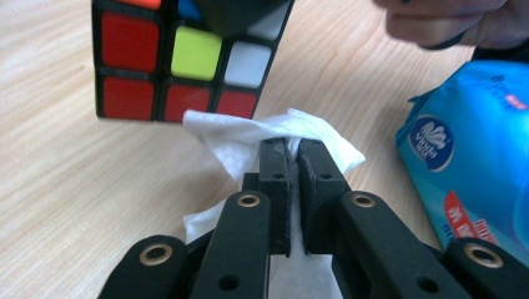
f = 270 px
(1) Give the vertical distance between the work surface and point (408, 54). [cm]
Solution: 0.0 centimeters.
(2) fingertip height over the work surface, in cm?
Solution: 5.6 centimeters.
